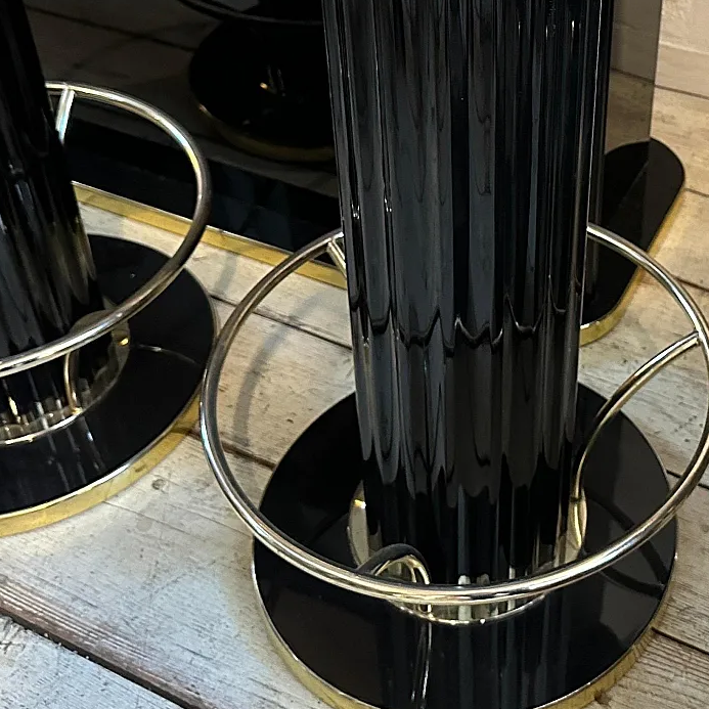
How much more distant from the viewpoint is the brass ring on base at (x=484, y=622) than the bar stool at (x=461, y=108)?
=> I'd say 0.37 m.
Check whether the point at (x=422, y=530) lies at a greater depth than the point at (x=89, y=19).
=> no
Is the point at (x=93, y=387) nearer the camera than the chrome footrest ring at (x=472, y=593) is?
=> no
